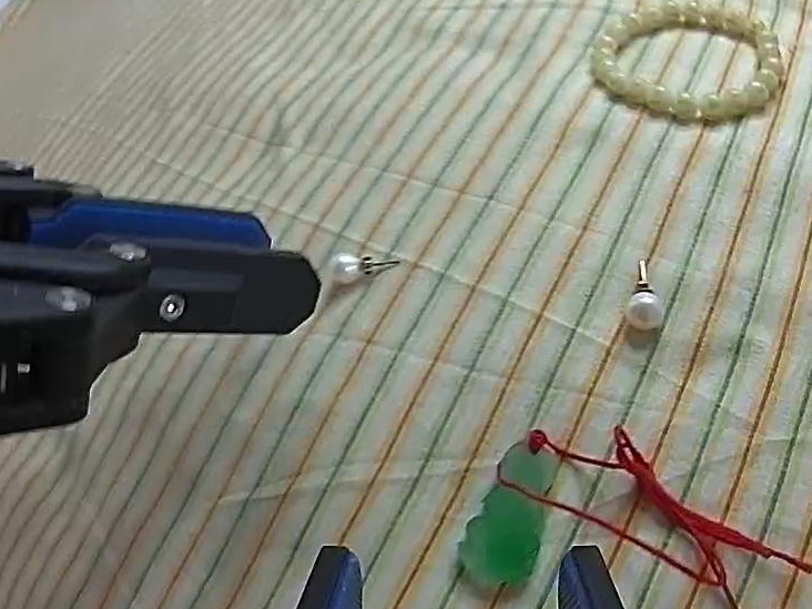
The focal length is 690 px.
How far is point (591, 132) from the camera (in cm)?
18.2
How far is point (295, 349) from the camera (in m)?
0.176
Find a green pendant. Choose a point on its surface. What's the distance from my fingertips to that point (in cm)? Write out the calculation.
Where the fingertips would meet: pixel (466, 578), depth ≈ 12.9 cm
Green pendant: pixel (500, 539), depth ≈ 14.0 cm
Forward = object depth - fingertip depth = 14.0 - 12.9 = 1.1 cm
Right of the fingertips ≈ 0.7 cm
Down from the fingertips ≈ -0.5 cm
Distance = sqrt(forward^2 + right^2 + down^2) = sqrt(1.1^2 + 0.7^2 + (-0.5)^2) = 1.4 cm
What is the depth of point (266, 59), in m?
0.241
